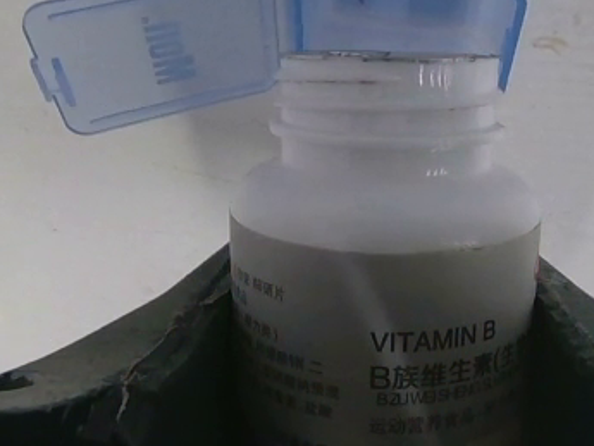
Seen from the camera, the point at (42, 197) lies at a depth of 216 millimeters.
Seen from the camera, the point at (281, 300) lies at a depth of 96 millimeters.
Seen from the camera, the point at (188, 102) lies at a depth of 123 millimeters.
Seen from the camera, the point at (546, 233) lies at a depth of 185 millimeters.
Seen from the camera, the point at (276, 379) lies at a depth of 100 millimeters.
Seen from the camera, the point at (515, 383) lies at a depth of 102 millimeters.
